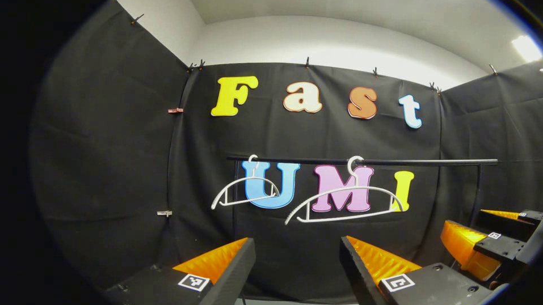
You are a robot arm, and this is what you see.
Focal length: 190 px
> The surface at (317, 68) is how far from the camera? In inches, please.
around 38.5 inches
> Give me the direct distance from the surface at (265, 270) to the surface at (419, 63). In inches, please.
around 85.0 inches
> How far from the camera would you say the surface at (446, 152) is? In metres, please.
around 0.698 metres
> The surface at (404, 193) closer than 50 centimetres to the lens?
no
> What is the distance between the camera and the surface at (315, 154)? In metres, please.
around 0.942 metres
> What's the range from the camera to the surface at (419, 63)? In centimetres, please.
around 101.3 centimetres
